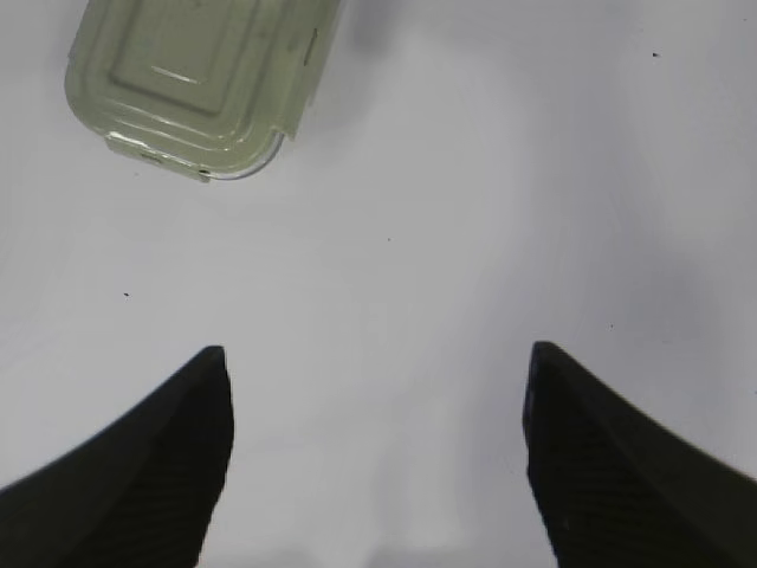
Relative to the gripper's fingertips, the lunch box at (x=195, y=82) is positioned 77 mm left, 39 mm up and 173 mm forward.
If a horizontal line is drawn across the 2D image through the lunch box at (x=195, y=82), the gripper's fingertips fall below it.
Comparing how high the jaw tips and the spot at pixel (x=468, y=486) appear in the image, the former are higher.
